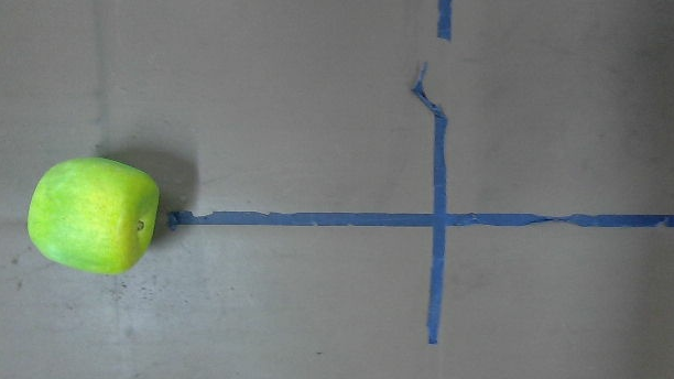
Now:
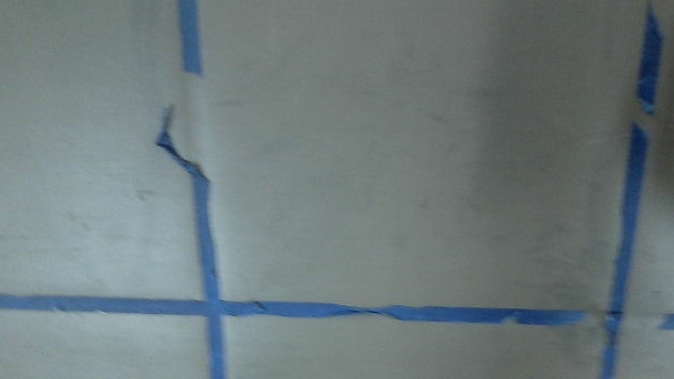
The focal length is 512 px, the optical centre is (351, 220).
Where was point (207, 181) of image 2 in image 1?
[446, 119]
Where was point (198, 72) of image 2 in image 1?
[447, 38]
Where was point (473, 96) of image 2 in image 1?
[638, 56]
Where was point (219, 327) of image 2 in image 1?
[443, 235]
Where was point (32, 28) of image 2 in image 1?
[329, 5]
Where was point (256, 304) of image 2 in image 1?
[473, 216]
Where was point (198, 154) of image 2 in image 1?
[442, 99]
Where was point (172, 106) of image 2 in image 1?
[426, 63]
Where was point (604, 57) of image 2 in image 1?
out of view
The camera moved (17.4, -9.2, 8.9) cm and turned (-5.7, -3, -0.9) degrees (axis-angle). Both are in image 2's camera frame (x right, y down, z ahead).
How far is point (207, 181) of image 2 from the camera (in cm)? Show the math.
Match in image 1: (446, 119)
Lens distortion: small
Corrected for the turn = (446, 119) rotated by (5.7, 3, 0.9) degrees = (479, 65)
Disparity in x = 479 - 207 = 272 px
Pixels from centre = 479 - 351 = 128 px
Depth = (focal length · move right - pixels from centre · move ahead) / disparity = (512 · 17.4 - 128 · 8.9) / 272 = (8908.8 - 1139.2) / 272 = 7769.6 / 272 = 28.6 cm
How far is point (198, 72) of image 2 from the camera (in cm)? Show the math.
Match in image 1: (447, 38)
Lens distortion: small
Corrected for the turn = (447, 38) rotated by (5.7, 3, 0.9) degrees = (483, -22)
Disparity in x = 483 - 198 = 285 px
Pixels from centre = 483 - 351 = 132 px
Depth = (focal length · move right - pixels from centre · move ahead) / disparity = (512 · 17.4 - 132 · 8.9) / 285 = (8908.8 - 1174.8) / 285 = 7734 / 285 = 27.1 cm
